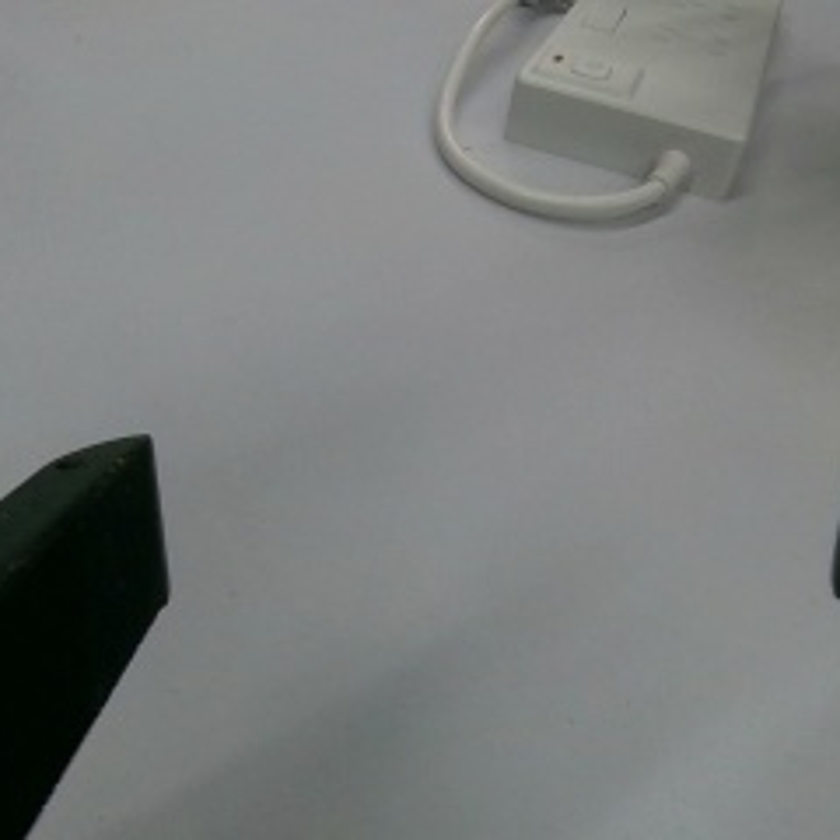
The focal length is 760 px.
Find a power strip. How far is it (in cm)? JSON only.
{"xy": [645, 78], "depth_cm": 28.7}
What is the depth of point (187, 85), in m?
0.31
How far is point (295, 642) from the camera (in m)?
0.15
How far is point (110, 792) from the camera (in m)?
0.13
